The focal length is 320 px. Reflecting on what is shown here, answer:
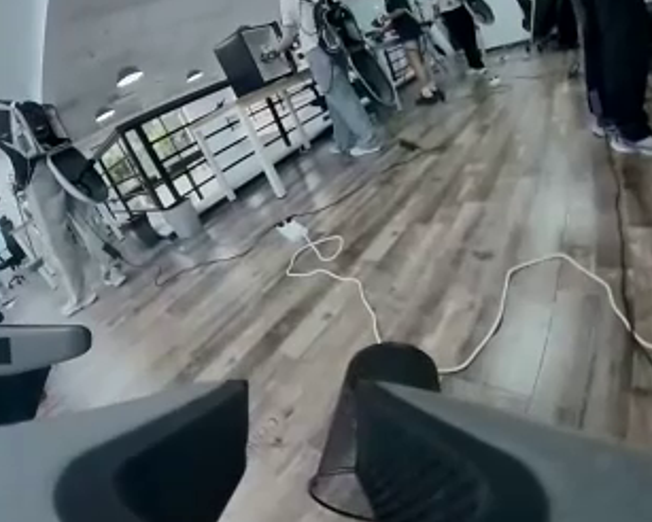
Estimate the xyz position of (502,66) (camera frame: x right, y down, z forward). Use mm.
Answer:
(2304, -2402, 3390)

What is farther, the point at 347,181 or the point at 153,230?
the point at 153,230

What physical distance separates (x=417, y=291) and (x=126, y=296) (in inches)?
70.89

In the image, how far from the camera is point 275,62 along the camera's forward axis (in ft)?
7.486

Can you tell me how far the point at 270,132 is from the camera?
335.9cm

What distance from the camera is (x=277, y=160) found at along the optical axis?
3.106 m

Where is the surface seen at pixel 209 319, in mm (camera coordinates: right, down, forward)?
(-491, 255, 1302)

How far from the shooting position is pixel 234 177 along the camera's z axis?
2.929m

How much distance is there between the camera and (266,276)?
1412 mm

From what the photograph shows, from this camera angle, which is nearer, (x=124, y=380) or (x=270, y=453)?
(x=270, y=453)

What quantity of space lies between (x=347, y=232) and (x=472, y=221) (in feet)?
1.825

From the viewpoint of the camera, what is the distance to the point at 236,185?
9.316ft

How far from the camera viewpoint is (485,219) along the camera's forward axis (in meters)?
1.142

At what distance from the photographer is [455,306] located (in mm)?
883

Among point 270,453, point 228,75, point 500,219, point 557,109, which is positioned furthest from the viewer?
point 228,75

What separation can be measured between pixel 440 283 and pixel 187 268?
4.821ft

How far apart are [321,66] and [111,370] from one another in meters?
2.199

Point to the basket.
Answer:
[385,374]
